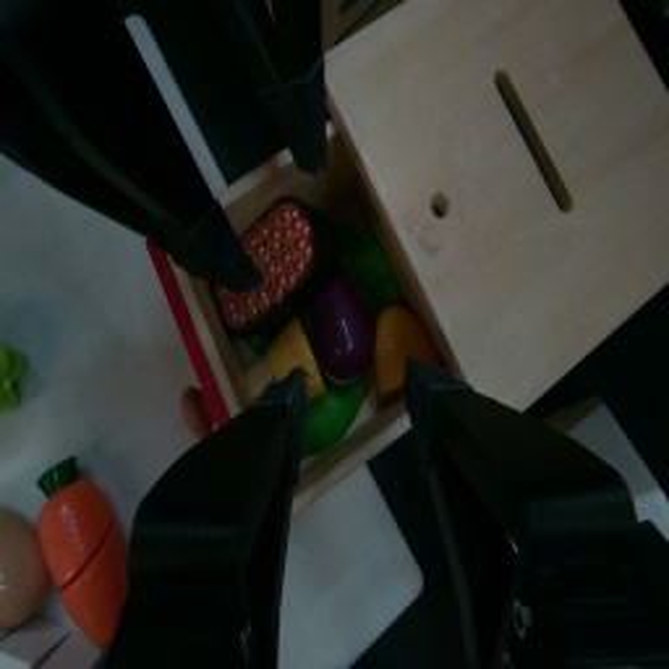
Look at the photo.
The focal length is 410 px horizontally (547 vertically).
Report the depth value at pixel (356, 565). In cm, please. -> 26.1 centimeters
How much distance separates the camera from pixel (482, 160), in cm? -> 19.1 centimeters
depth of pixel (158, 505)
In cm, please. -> 7.4 centimeters
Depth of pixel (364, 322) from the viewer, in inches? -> 9.7 inches
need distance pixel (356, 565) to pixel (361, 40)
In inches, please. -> 8.9 inches
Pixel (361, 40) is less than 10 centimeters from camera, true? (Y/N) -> N
